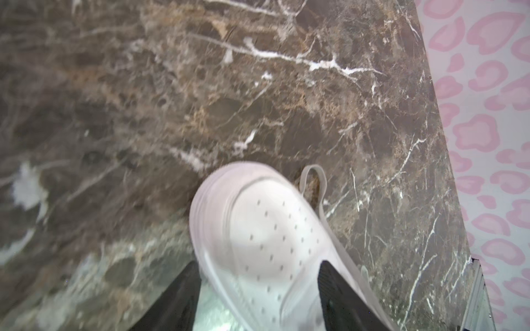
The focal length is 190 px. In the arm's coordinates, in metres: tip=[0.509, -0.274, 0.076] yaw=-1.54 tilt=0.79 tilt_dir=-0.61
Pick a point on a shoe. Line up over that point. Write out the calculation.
Shoe: at (262, 239)
Where the gripper would land: (251, 270)
Error right in the picture: about 0.006 m
Error up in the picture: about 0.014 m
Picture right, in the arm's axes = (cos(yaw), sin(yaw)) = (cos(-1.54), sin(-1.54)) = (0.031, -1.000)
Picture up, in the arm's axes = (-sin(yaw), cos(yaw)) = (1.000, 0.031)
Move = error right * picture right + error up * picture up = 0.006 * (0.031, -1.000) + 0.014 * (1.000, 0.031) = (0.014, -0.006) m
Goal = tip + move = (0.509, -0.274) + (0.014, -0.006) = (0.523, -0.280) m
Distance to move = sqrt(0.014^2 + (-0.006)^2) = 0.015 m
Lined up to begin with (within 0.02 m)? 0.015 < 0.02, so yes
